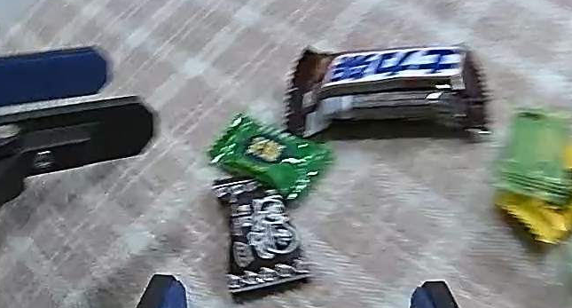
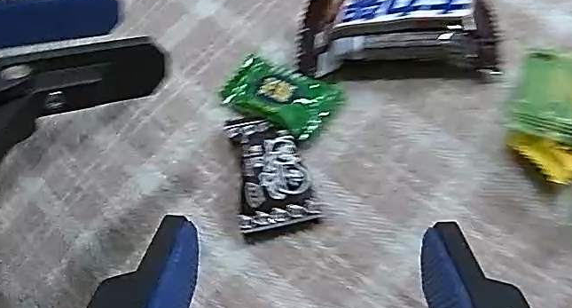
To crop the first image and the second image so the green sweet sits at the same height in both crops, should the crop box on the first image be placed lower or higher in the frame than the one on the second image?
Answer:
lower
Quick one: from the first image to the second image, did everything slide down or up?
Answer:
up
